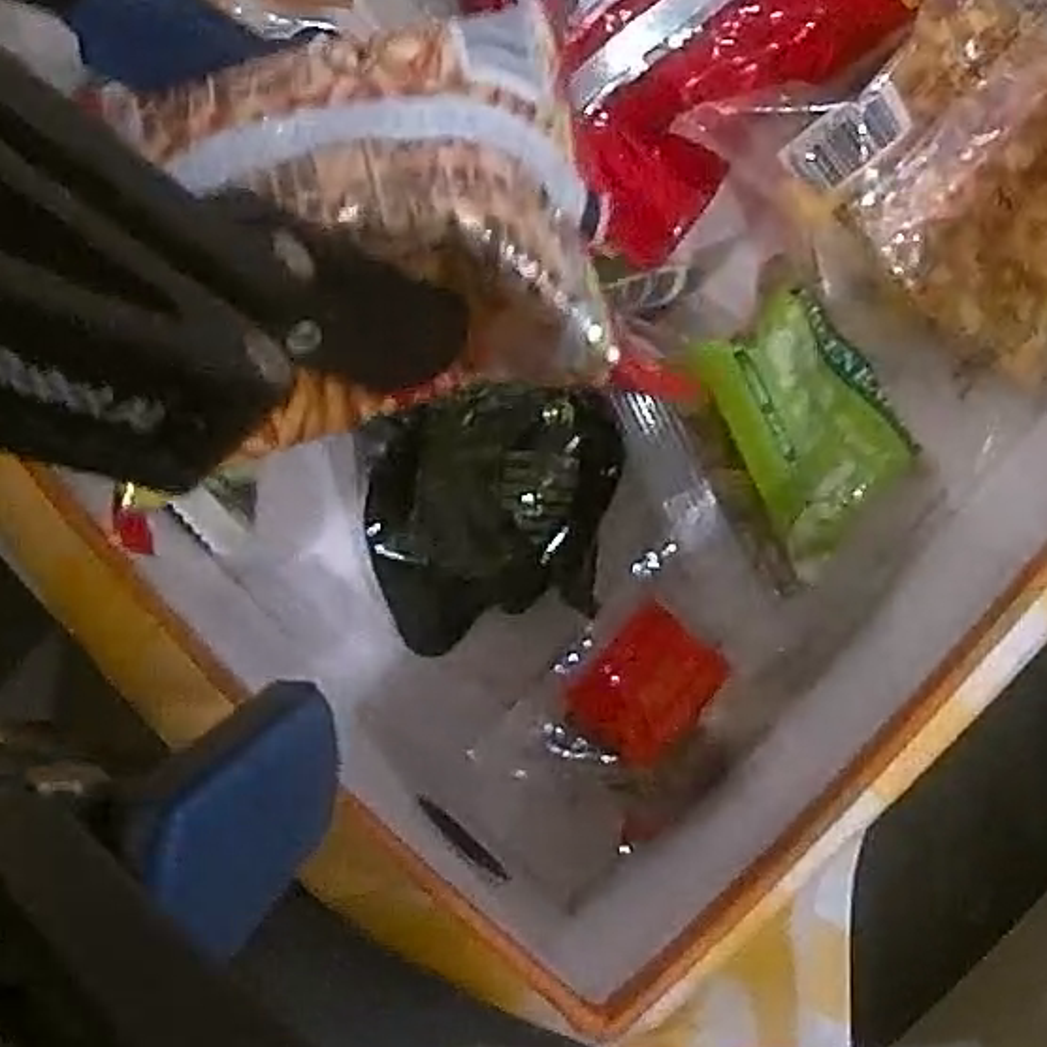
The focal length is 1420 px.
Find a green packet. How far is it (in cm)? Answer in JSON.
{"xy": [803, 411], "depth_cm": 28.4}
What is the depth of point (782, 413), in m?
0.280
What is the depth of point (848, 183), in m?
0.308
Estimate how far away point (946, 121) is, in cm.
31.6
